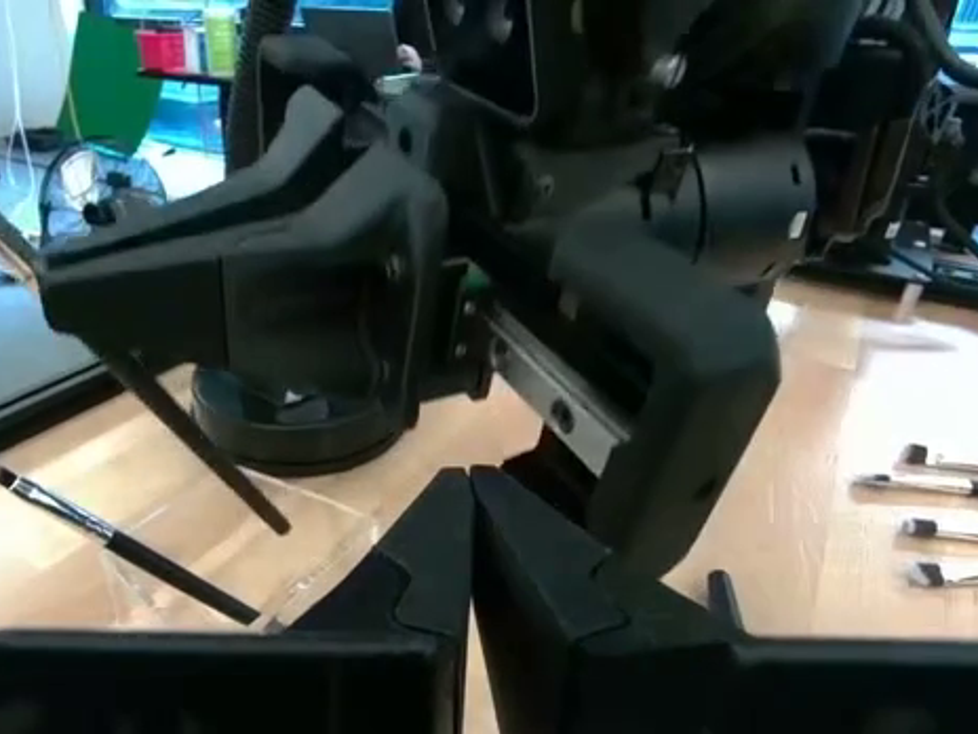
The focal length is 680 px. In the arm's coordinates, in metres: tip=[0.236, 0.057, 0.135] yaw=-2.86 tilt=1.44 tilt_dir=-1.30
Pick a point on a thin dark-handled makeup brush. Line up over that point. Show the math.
Thin dark-handled makeup brush: at (917, 454)
Going straight down, the gripper lands: below the image
Offset right in the image ≈ 0.300 m
Offset up in the image ≈ 0.234 m
Image right, in the arm's axes = (cos(yaw), sin(yaw)) = (cos(-2.86), sin(-2.86)) = (-0.961, -0.278)
Image up, in the arm's axes = (-sin(yaw), cos(yaw)) = (0.278, -0.961)
Move = offset right × image right + offset up × image up = 0.300 × (-0.961, -0.278) + 0.234 × (0.278, -0.961) = (-0.223, -0.308) m
Goal = tip + move = (0.236, 0.057) + (-0.223, -0.308) = (0.013, -0.251) m
Distance to move = √((-0.223)² + (-0.308)²) = 0.380 m
Lined up before the move (within 0.02 m)? 0.380 ≥ 0.02, so no
